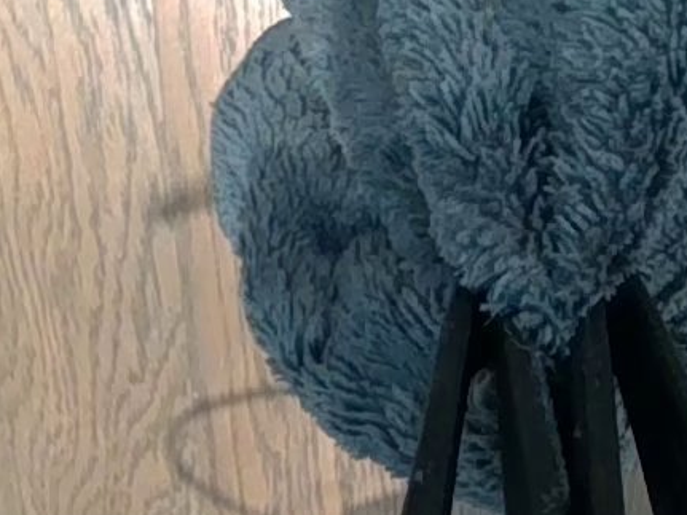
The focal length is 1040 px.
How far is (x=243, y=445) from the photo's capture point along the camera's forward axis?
0.571 metres

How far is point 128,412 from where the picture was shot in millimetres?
572

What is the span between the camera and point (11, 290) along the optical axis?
1.818ft

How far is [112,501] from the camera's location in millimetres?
594

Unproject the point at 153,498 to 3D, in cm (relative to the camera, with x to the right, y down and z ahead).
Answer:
(-10.4, 13.5, 59.1)

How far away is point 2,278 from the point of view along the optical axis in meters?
0.552

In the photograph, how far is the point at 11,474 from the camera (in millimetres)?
595

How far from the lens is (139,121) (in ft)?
1.686

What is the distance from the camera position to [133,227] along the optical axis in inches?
20.99

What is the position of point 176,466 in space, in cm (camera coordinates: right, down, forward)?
(-9.0, 11.6, 58.1)

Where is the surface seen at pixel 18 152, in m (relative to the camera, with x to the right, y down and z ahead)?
(-0.154, -0.049, 0.526)

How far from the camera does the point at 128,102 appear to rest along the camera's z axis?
511mm
